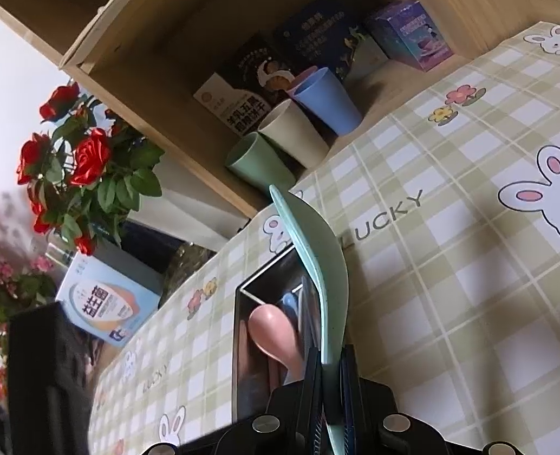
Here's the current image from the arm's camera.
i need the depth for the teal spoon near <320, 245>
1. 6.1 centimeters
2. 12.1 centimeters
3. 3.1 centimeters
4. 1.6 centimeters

2. 12.1 centimeters

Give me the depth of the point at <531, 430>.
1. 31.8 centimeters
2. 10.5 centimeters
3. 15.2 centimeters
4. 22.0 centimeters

2. 10.5 centimeters

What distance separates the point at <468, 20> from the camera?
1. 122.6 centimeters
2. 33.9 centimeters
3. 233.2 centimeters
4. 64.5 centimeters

2. 33.9 centimeters

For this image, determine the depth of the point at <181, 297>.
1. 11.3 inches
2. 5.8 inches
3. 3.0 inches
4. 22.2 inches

4. 22.2 inches

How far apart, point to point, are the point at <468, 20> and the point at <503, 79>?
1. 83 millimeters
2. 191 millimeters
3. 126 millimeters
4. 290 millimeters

3. 126 millimeters

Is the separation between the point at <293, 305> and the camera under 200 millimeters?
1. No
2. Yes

1. No

